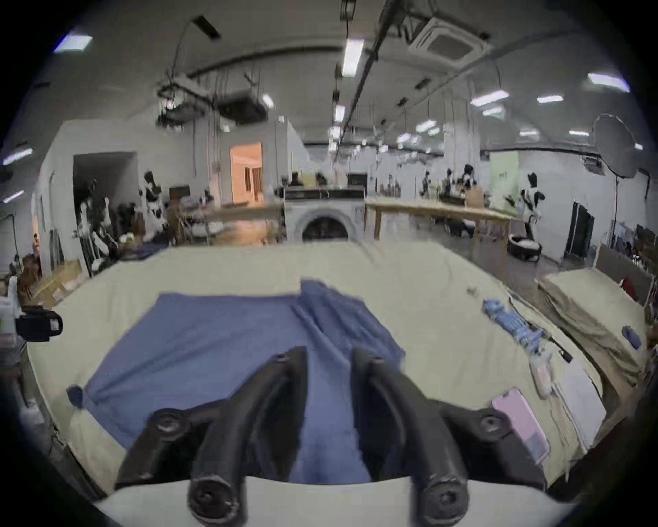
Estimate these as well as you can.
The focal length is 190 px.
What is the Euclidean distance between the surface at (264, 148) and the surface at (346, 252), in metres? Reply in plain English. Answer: I'd say 6.11 meters.
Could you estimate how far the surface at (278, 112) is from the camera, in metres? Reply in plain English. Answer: The surface at (278, 112) sits about 6.41 meters away.
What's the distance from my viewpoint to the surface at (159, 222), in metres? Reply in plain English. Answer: That's 2.70 meters.
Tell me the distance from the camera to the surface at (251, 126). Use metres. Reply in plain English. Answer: About 4.93 meters from the camera.
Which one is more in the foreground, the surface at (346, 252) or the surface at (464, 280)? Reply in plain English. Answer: The surface at (464, 280) is nearer the lens.
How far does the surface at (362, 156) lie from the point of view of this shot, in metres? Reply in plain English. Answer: Estimated at 7.11 meters.
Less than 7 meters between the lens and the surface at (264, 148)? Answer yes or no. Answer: Yes.
